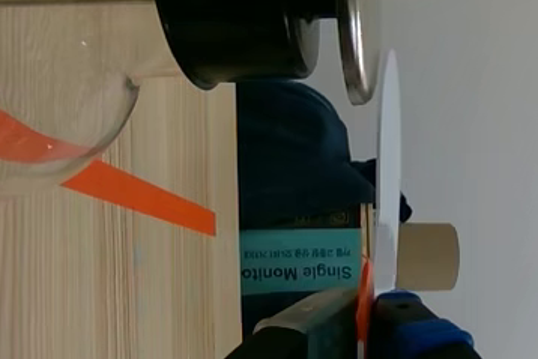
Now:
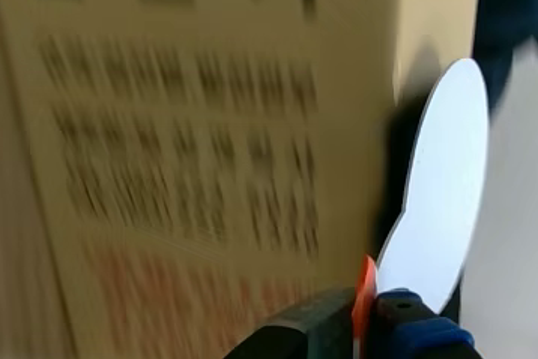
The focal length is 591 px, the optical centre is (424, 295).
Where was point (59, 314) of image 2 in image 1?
out of view
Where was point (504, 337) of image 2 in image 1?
out of view
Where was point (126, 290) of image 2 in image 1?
out of view
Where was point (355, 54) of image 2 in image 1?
out of view
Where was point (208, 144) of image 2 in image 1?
out of view
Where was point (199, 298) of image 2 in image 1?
out of view
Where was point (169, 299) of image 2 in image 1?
out of view
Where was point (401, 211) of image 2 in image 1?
moved
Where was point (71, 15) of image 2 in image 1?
out of view
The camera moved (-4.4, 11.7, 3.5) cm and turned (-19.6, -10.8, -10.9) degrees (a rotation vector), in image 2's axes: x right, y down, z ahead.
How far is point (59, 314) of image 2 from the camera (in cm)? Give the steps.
Same point in image 1: out of view, so can't triangulate
Depth ≈ 17.8 cm
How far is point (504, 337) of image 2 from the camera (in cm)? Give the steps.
Same point in image 1: out of view, so can't triangulate
Depth ≈ 264.4 cm
